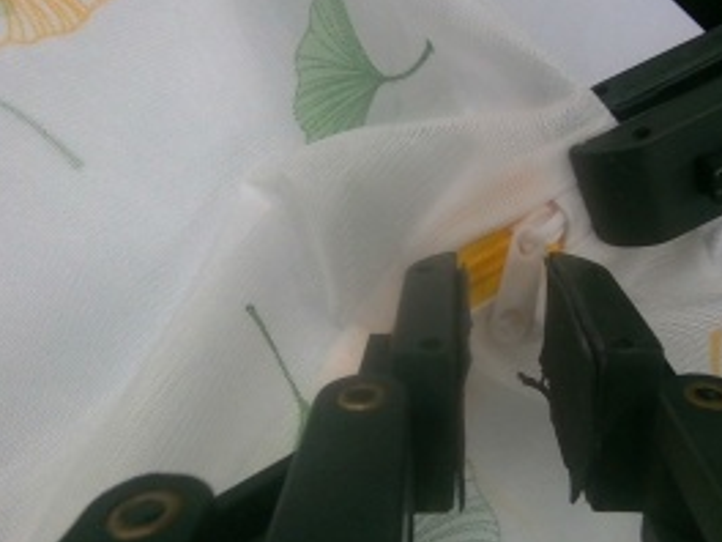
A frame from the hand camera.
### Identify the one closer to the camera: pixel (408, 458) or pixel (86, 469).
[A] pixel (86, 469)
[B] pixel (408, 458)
[B] pixel (408, 458)

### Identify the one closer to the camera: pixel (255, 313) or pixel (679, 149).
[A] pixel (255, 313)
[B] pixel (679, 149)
[B] pixel (679, 149)

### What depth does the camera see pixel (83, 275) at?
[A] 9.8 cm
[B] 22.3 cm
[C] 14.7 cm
[C] 14.7 cm

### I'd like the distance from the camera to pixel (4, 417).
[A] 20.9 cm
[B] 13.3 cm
[B] 13.3 cm

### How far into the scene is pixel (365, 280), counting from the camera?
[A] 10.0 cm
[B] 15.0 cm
[B] 15.0 cm

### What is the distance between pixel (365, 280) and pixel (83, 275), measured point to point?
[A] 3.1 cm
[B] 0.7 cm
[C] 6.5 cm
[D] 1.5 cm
[C] 6.5 cm

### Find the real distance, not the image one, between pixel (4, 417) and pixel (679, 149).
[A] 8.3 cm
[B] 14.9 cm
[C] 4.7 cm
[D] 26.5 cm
[B] 14.9 cm

